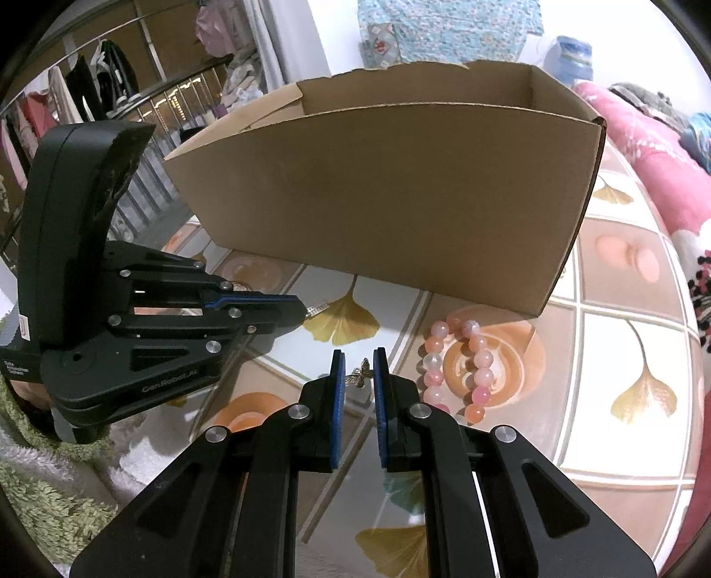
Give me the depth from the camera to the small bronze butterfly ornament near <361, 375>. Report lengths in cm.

Roughly 13.7 centimeters.

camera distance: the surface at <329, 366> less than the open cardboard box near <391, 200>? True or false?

false

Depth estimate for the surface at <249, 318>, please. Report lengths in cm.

It's about 13.4 centimeters away.

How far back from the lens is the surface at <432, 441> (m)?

0.063 meters, roughly.

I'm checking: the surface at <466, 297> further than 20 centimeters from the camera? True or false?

false

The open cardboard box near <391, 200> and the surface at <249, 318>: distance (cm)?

Estimated: 9.2 centimeters.

